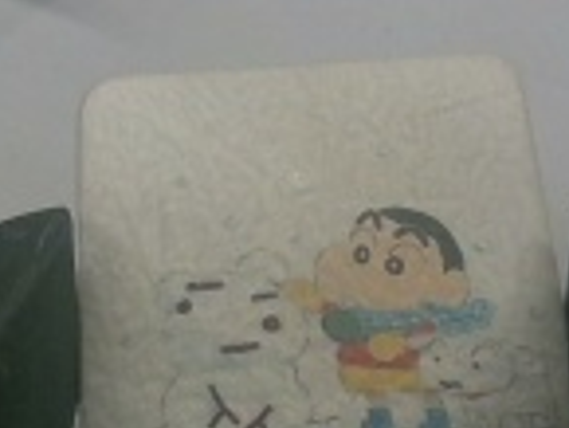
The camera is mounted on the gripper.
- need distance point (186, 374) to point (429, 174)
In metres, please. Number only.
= 0.03
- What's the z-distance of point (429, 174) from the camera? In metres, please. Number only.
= 0.09
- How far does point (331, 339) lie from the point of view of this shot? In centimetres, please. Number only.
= 9
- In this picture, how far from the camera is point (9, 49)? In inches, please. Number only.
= 8
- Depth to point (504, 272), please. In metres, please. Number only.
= 0.09
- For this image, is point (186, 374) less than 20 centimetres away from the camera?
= yes
